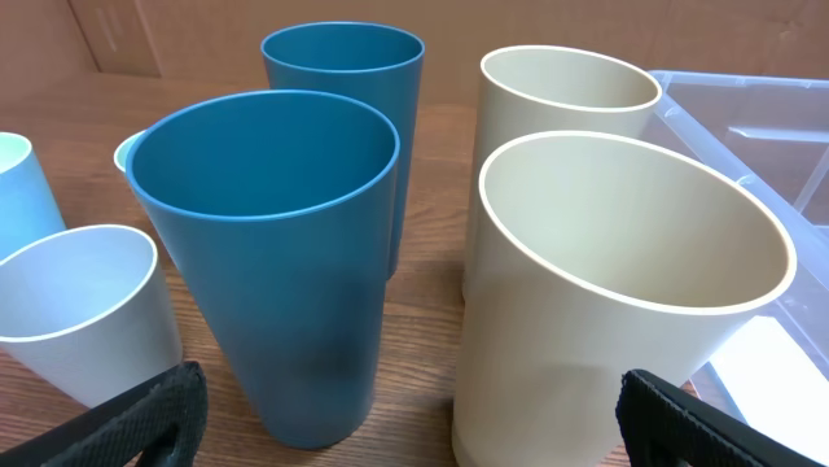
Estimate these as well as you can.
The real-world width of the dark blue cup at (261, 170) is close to 76 millimetres.
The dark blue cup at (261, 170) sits 188 millimetres from the camera.
